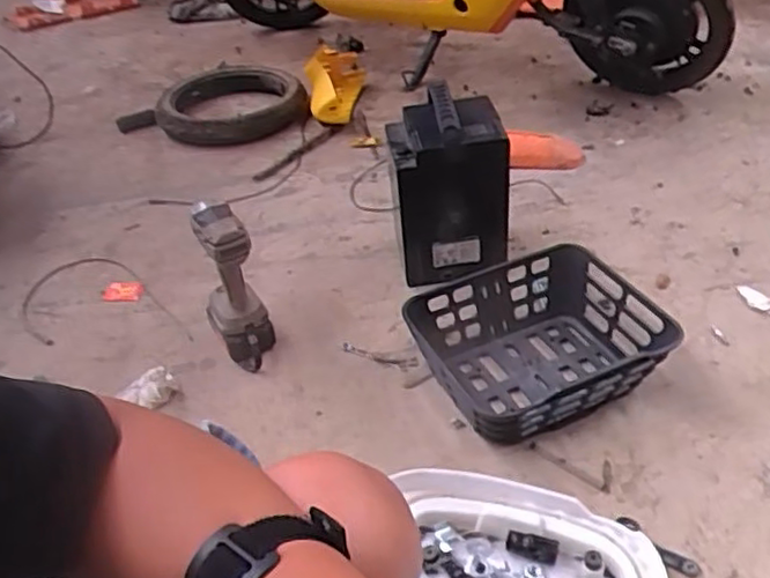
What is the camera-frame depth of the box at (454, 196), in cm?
120.5
